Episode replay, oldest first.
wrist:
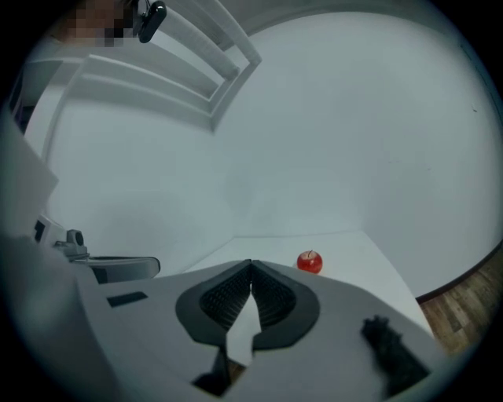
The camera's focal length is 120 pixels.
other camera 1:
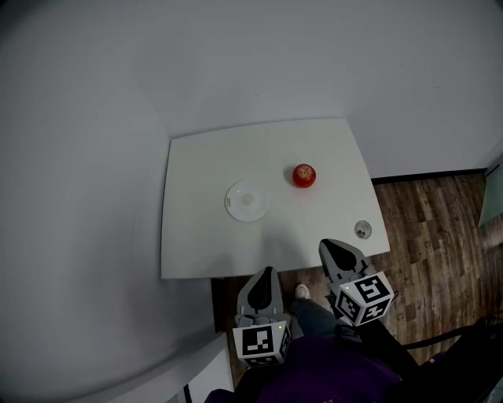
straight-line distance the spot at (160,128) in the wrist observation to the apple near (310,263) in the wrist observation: 889 millimetres
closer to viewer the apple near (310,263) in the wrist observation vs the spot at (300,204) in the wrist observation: the apple near (310,263) in the wrist observation
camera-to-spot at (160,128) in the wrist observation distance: 478 millimetres
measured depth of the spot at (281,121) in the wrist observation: 591 millimetres
